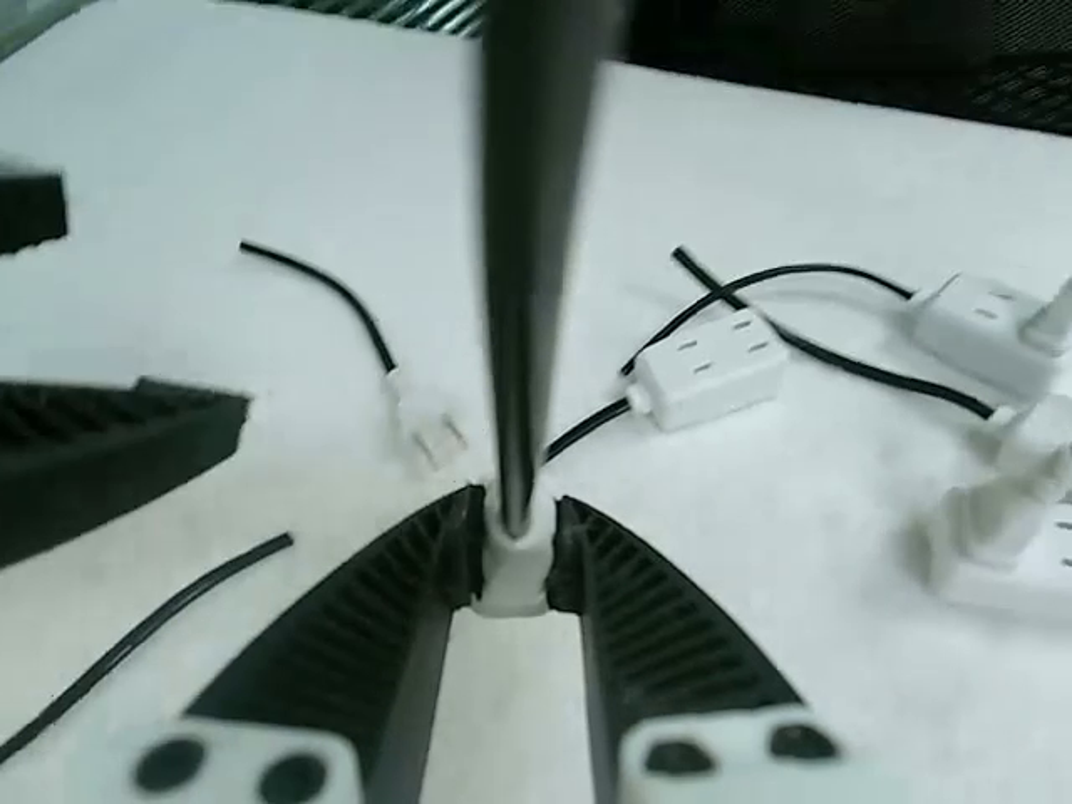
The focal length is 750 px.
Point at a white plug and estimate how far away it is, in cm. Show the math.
Pixel: (992, 330)
Edge pixels: (987, 381), (992, 280)
Size in pixels = √((992 - 987)² + (381 - 280)²) = 101 px
True size ≈ 3.9 cm
Depth = focal length × true size / size in pixels = 750 × 3.9 / 101 = 29.0 cm
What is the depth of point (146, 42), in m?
0.556
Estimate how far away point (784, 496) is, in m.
0.253
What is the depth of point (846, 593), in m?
0.229
